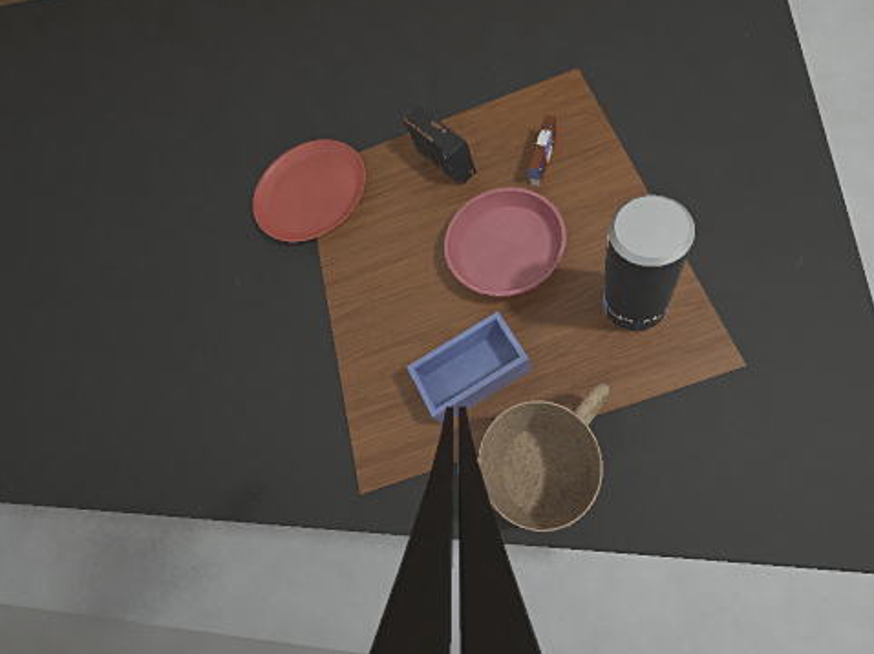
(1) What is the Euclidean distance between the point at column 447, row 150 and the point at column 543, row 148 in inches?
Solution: 4
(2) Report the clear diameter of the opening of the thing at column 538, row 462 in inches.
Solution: 3
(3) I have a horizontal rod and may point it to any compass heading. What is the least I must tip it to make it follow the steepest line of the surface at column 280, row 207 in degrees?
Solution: 0
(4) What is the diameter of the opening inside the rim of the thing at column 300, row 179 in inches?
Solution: 5
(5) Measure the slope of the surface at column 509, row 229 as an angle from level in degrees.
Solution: 0
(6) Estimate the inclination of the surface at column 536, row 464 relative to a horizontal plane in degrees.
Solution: 0
